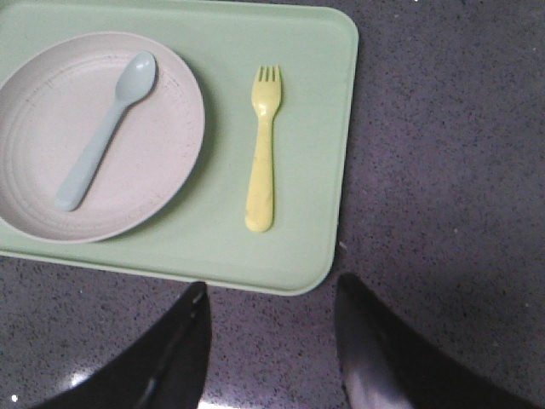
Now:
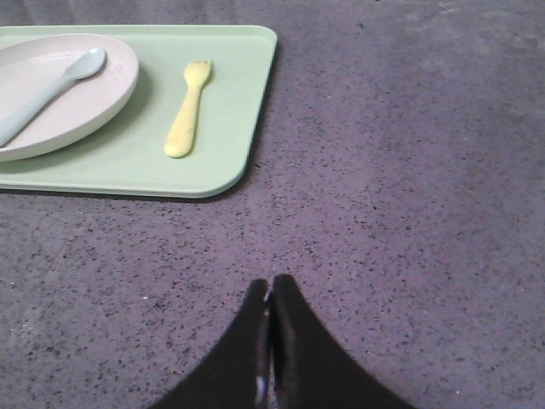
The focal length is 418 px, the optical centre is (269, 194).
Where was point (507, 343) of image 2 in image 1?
out of view
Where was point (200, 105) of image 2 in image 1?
[275, 146]
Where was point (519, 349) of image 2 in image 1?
out of view
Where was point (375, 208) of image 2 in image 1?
[465, 315]
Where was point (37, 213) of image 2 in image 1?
[133, 295]
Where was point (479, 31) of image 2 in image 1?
out of view
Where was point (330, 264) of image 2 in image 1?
hidden
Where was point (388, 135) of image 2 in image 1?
[485, 207]
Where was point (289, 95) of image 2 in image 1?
[373, 133]
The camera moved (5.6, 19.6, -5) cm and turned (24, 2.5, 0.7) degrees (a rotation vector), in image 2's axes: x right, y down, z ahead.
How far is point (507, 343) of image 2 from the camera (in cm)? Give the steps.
In image 1: out of view, so can't triangulate
Depth ≈ 23.0 cm
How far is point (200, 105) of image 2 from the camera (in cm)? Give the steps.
In image 1: (275, 146)
Lens distortion: small
Corrected for the turn = (275, 146) rotated by (-24, -2.5, -0.7) degrees = (257, 325)
Parallax in y = 325 - 105 = 220 px
Pixels from centre = 325 - 194 = 131 px
Depth = (focal length * move down - pixels from centre * move ahead) / parallax = (418 * 19.6 - 131 * (-5)) / 220 = (8192.8 - (-655)) / 220 = 8847.8 / 220 = 40.2 cm
